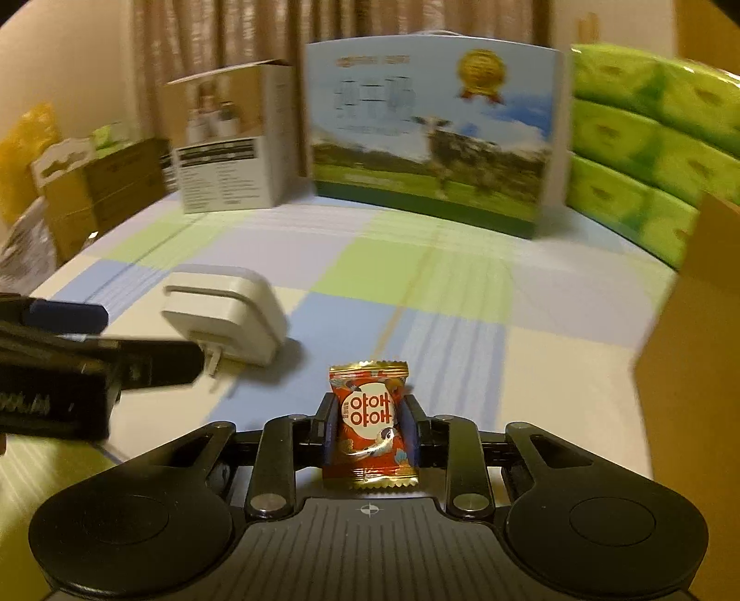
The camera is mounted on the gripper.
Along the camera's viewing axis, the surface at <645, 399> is 15 cm out.
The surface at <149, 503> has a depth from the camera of 5 cm.
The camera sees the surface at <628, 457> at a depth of 14 cm.
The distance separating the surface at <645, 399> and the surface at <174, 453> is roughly 22 cm.
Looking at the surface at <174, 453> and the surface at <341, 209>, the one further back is the surface at <341, 209>.
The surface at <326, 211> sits 38 cm from the camera.
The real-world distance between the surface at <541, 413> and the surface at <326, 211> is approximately 31 cm.
